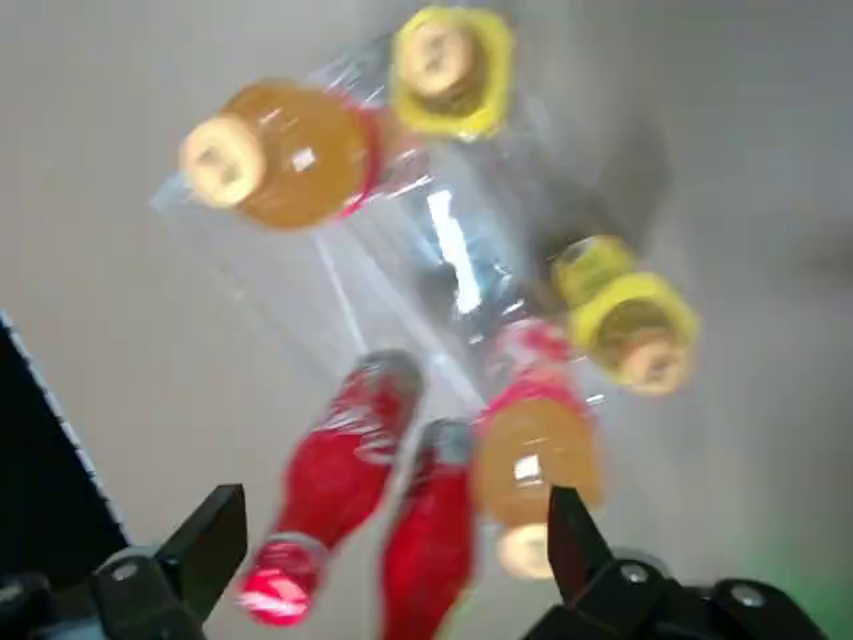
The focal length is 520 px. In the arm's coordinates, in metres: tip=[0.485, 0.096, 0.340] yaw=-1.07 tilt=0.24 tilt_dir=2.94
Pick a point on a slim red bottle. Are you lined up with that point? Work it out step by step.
Slim red bottle: at (339, 470)
Spot straight below the gripper: (482, 270)
Gap right in the picture ≈ -0.044 m
Gap up in the picture ≈ -0.037 m
Picture right, in the arm's axes = (cos(yaw), sin(yaw)) = (cos(-1.07), sin(-1.07)) = (0.480, -0.877)
Picture up, in the arm's axes = (-sin(yaw), cos(yaw)) = (0.877, 0.480)
Move = gap right × picture right + gap up × picture up = -0.044 × (0.480, -0.877) + (-0.037) × (0.877, 0.480) = (-0.054, 0.021) m
New position = tip + move = (0.485, 0.096) + (-0.054, 0.021) = (0.431, 0.117) m
Length of the move = √((-0.054)² + 0.021²) = 0.058 m
Lined up (within 0.02 m)? 0.058 ≥ 0.02, so no
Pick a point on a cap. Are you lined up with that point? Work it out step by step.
Cap: at (223, 163)
Spot straight below the gripper: (482, 270)
Gap right in the picture ≈ -0.070 m
Gap up in the picture ≈ 0.097 m
Picture right, in the arm's axes = (cos(yaw), sin(yaw)) = (cos(-1.07), sin(-1.07)) = (0.480, -0.877)
Picture up, in the arm's axes = (-sin(yaw), cos(yaw)) = (0.877, 0.480)
Move = gap right × picture right + gap up × picture up = -0.070 × (0.480, -0.877) + 0.097 × (0.877, 0.480) = (0.051, 0.108) m
New position = tip + move = (0.485, 0.096) + (0.051, 0.108) = (0.536, 0.204) m
Length of the move = √(0.051² + 0.108²) = 0.119 m
Lined up (within 0.02 m)? 0.119 ≥ 0.02, so no
